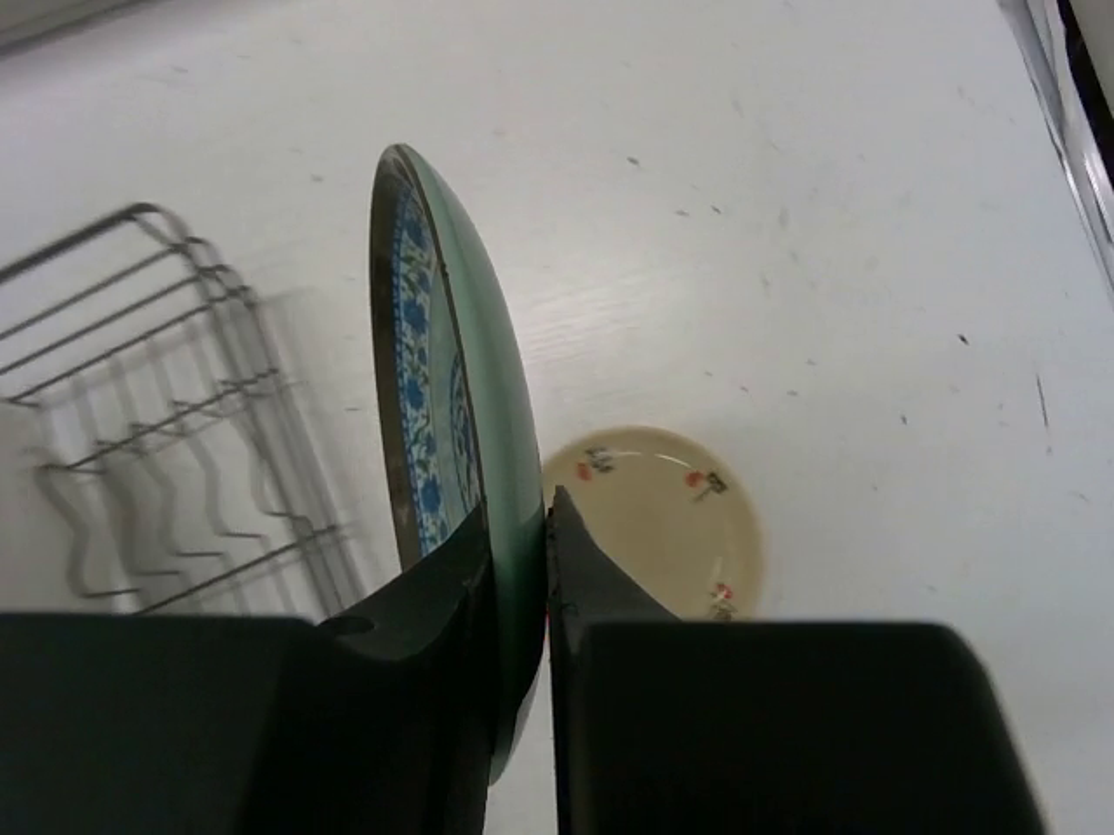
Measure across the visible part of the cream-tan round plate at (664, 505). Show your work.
Physical size ≈ 13.9 cm
Opposite edges: (586, 437), (758, 594)
Size in the image = √((758 − 586)² + (594 − 437)²) = 233 px
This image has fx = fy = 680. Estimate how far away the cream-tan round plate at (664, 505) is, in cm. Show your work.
Distance from the camera = focal length × physical size ÷ size in the image = 680 × 13.9 ÷ 233 = 40.6 cm
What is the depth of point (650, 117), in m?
0.434
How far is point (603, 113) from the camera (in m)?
0.438
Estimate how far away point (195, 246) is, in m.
0.470
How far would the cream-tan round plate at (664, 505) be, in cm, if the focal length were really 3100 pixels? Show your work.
Distance from the camera = focal length × physical size ÷ size in the image = 3100 × 13.9 ÷ 233 = 184.9 cm
